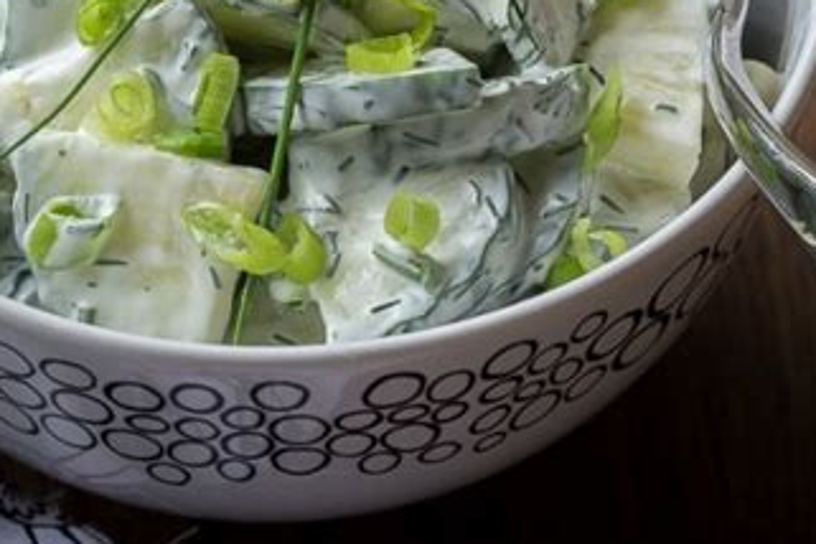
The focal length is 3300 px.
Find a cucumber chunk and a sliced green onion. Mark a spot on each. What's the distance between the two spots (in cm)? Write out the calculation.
Cucumber chunk: pixel (138, 235), depth ≈ 44.6 cm
Sliced green onion: pixel (235, 237), depth ≈ 44.4 cm
Offset across the image ≈ 1.3 cm
Depth offset = 44.6 - 44.4 = 0.2 cm
Straight-line distance = √(offset across the image² + depth offset²) = √(1.3² + 0.2²) = 1.3 cm
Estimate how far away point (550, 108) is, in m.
0.458
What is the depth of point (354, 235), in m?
0.450
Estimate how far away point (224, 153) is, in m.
0.454
